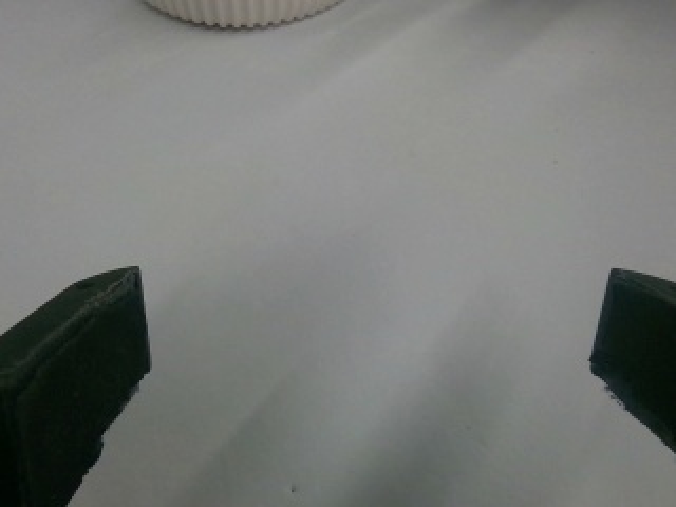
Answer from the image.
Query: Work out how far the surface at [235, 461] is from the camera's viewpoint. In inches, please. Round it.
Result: 5 inches
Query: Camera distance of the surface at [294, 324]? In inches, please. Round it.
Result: 6 inches
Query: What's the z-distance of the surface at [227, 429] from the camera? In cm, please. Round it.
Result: 12 centimetres
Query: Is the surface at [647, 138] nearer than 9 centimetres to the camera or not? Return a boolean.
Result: False
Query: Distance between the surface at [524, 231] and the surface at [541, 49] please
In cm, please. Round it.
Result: 14 centimetres
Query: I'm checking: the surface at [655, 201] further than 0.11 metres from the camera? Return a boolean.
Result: True
